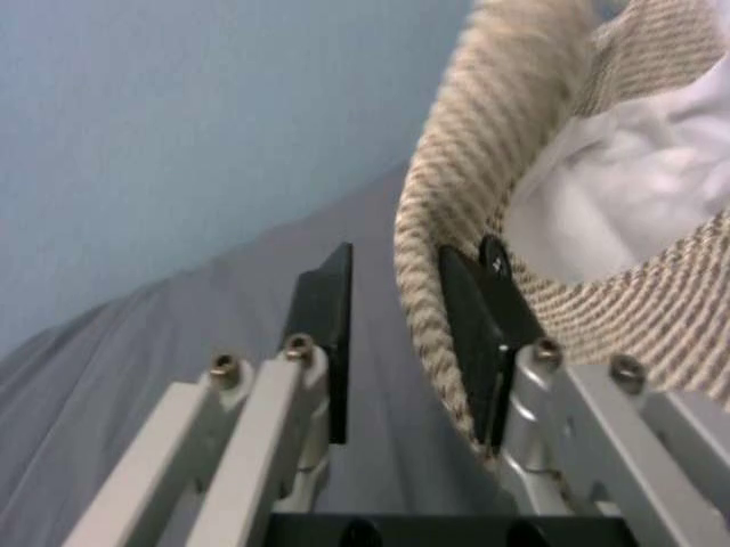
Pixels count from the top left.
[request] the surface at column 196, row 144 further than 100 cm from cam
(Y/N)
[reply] N
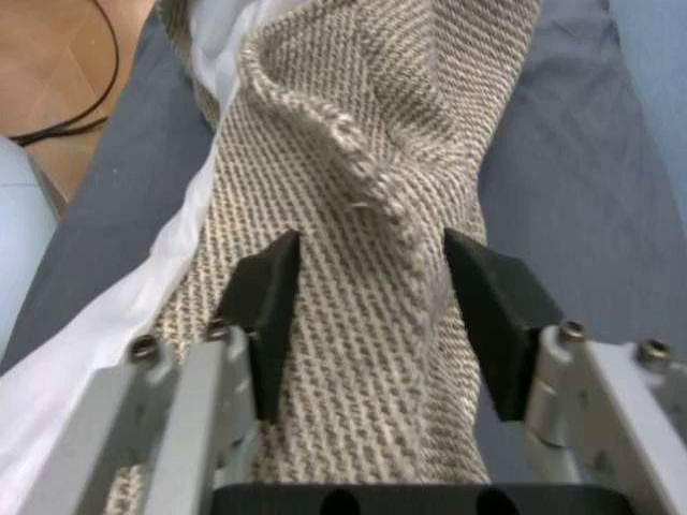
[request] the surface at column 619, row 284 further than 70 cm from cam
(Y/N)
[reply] N
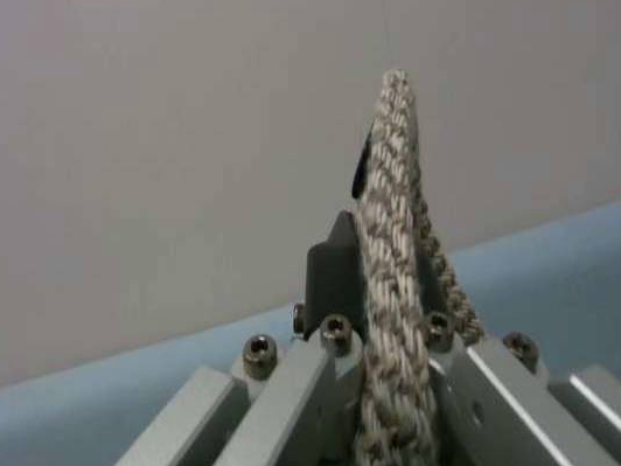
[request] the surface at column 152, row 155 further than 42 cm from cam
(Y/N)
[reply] Y
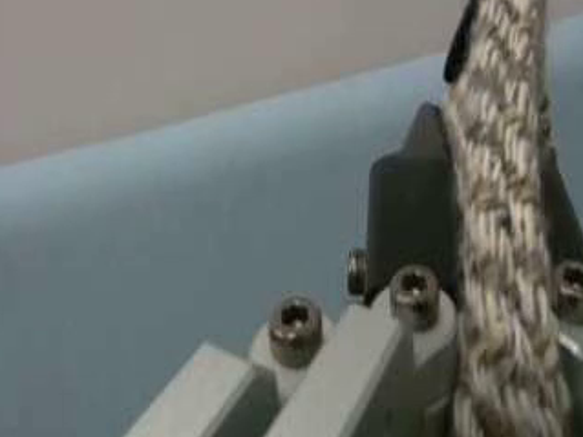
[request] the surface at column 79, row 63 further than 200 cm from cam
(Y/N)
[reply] N
